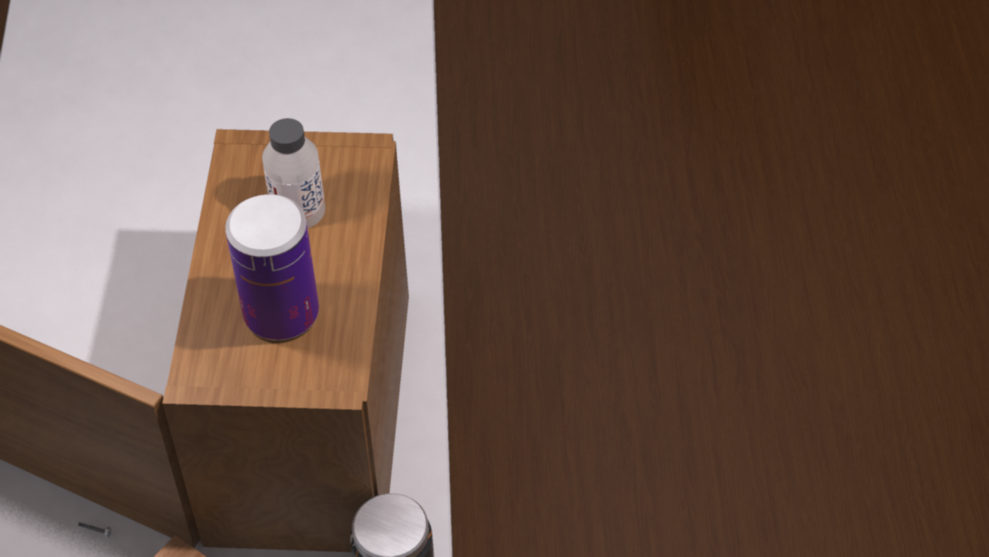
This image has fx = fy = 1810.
Query: From this photo, how wide is the can?
Result: around 6 cm
Query: What's the length of the vector from the bolt at x=89, y=526 to the can at x=273, y=266?
Result: around 40 cm
Query: Which of the two, the bolt or the can, is further from the camera?
Result: the bolt
Query: please estimate depth for the bottle
Result: around 157 cm
